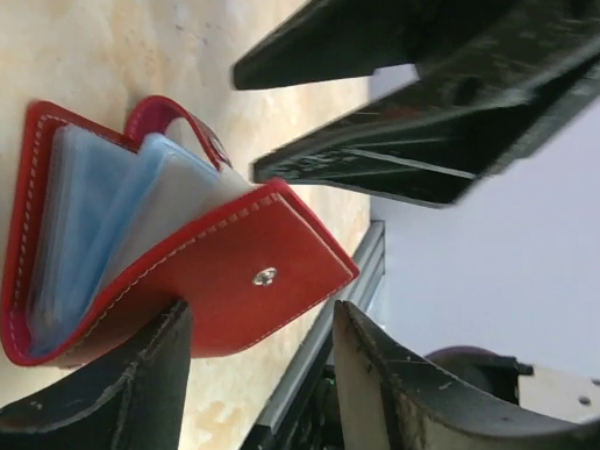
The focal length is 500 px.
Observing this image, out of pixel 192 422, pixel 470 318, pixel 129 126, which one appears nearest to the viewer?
pixel 129 126

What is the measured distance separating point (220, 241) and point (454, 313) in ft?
2.035

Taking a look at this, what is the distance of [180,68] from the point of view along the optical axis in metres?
0.204

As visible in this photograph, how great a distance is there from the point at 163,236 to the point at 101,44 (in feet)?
0.241

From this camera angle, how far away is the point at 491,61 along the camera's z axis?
0.453 feet

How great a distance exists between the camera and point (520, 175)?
23.57 inches

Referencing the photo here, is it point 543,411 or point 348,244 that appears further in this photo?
point 348,244

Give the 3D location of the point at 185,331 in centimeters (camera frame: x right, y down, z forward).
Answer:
(-3.1, 2.8, 13.0)

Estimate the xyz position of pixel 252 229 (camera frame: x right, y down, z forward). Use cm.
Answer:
(-1.2, 0.1, 12.1)

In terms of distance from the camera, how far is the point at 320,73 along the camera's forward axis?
0.208 meters

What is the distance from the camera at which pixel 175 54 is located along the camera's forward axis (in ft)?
0.655

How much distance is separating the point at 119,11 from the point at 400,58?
4.37 inches

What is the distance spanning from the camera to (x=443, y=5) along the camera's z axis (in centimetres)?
18.9

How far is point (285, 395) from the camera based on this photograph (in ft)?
1.104

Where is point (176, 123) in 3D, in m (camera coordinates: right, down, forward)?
(-0.048, -0.039, 0.191)

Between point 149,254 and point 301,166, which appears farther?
point 301,166

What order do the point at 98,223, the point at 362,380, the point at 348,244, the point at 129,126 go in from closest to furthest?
1. the point at 362,380
2. the point at 98,223
3. the point at 129,126
4. the point at 348,244

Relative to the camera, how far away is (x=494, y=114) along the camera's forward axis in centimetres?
16.8

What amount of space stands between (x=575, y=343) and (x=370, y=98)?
399mm

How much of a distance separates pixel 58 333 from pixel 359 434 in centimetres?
8.2

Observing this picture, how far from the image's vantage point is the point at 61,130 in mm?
141

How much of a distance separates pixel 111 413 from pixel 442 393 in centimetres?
5.1

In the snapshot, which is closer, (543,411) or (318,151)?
(318,151)
